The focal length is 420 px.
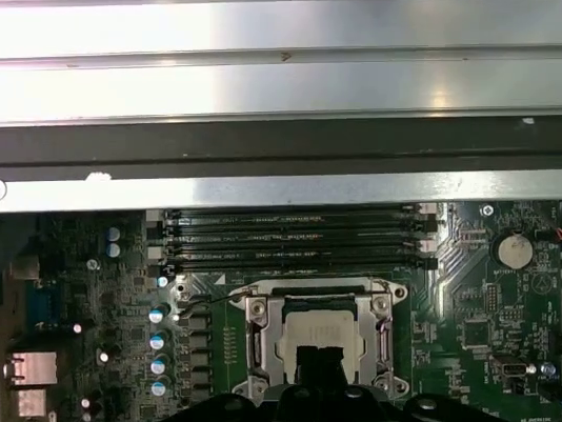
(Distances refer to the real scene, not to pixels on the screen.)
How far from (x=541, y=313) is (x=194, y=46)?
0.266 meters

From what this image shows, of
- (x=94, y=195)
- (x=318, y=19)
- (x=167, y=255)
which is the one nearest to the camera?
(x=94, y=195)

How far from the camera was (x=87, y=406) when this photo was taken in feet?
0.765

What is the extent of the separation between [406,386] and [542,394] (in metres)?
0.080

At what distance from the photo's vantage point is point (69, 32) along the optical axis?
26.2 centimetres

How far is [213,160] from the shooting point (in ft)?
0.297

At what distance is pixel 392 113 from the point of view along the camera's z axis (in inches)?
10.54

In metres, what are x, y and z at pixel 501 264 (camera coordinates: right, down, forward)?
(0.128, 0.031, 0.238)

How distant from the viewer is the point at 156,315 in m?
0.234

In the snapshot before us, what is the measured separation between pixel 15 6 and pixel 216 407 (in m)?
0.279

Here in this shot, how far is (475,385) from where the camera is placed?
9.54 inches

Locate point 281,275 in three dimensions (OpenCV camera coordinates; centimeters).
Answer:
(0.0, 3.7, 24.0)

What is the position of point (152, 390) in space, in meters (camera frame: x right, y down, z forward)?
(-0.074, 0.104, 0.244)

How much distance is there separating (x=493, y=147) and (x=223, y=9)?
0.727ft

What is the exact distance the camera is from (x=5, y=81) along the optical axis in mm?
266

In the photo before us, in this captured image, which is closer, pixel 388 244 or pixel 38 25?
pixel 388 244

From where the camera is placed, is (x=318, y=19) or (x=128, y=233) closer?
(x=128, y=233)

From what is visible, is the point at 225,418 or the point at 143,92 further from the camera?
the point at 143,92

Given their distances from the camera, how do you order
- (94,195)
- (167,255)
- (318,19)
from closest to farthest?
(94,195), (167,255), (318,19)

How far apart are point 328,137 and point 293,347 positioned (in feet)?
0.555

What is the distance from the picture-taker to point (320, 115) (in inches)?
10.58

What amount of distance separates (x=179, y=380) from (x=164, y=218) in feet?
0.313

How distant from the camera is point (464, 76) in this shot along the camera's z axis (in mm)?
264
